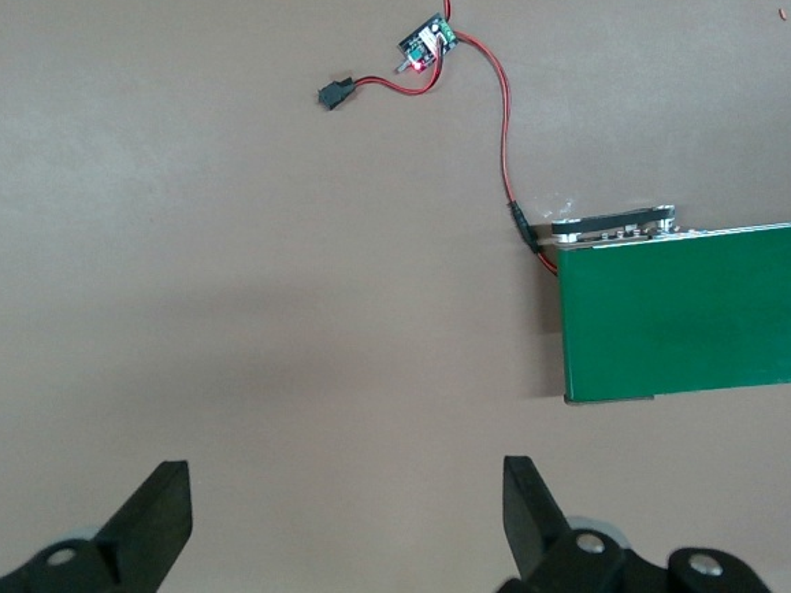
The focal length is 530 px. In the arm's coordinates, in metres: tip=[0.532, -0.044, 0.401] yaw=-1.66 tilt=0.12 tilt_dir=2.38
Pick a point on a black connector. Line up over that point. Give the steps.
Black connector: pixel (334, 92)
Where the gripper would land: (401, 259)
Offset right in the picture ≈ -0.066 m
Offset up in the picture ≈ 0.172 m
Picture right, in the arm's axes = (cos(yaw), sin(yaw)) = (cos(-1.66), sin(-1.66)) = (-0.089, -0.996)
Picture up, in the arm's axes = (-sin(yaw), cos(yaw)) = (0.996, -0.089)
Move = offset right × picture right + offset up × picture up = -0.066 × (-0.089, -0.996) + 0.172 × (0.996, -0.089) = (0.177, 0.050) m
Target = tip + move = (0.532, -0.044) + (0.177, 0.050) = (0.709, 0.006) m
Length of the move = √(0.177² + 0.050²) = 0.184 m
Lined up before moving (within 0.02 m)? 0.184 ≥ 0.02, so no
